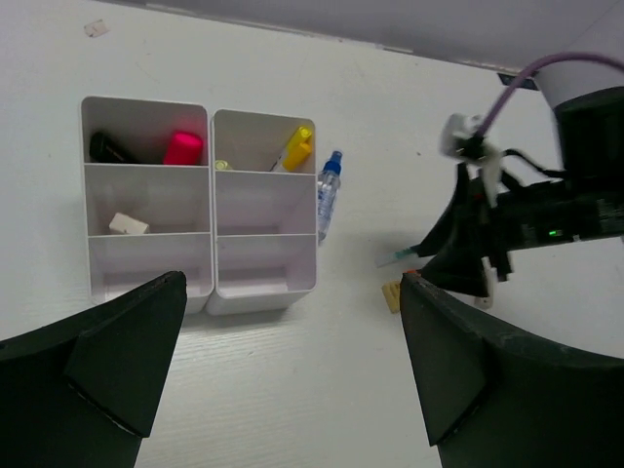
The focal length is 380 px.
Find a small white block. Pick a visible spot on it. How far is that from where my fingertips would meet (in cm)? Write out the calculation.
Where the fingertips would meet: at (290, 280), depth ≈ 14.9 cm
Small white block: at (129, 223), depth ≈ 33.3 cm
Forward = object depth - fingertip depth = 33.3 - 14.9 = 18.4 cm
Right of the fingertips ≈ -14.8 cm
Down from the fingertips ≈ -2.9 cm
Straight-line distance = sqrt(forward^2 + right^2 + down^2) = sqrt(18.4^2 + (-14.8)^2 + (-2.9)^2) = 23.8 cm
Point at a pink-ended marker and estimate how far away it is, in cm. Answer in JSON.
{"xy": [183, 148], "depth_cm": 33.2}
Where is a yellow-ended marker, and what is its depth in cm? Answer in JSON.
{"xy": [297, 146], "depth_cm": 36.0}
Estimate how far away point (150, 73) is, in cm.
47.9
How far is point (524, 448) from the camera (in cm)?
6.7
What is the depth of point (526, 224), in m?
0.336
